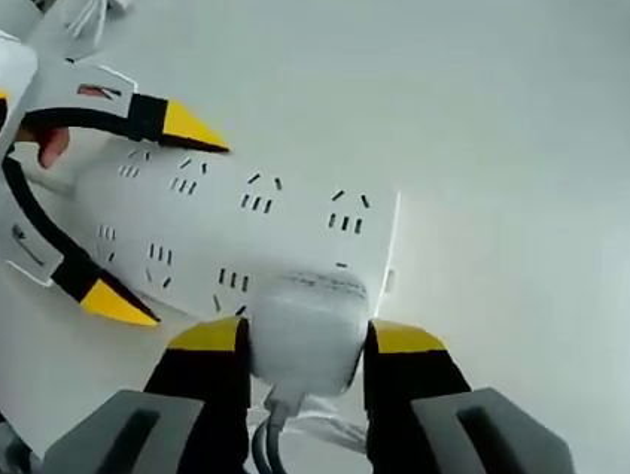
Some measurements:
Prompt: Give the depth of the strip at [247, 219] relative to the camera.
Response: 15.4 centimeters

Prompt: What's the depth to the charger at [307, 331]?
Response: 9.7 centimeters

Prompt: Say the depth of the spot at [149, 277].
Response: 16.1 centimeters

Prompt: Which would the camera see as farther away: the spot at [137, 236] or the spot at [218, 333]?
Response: the spot at [137, 236]

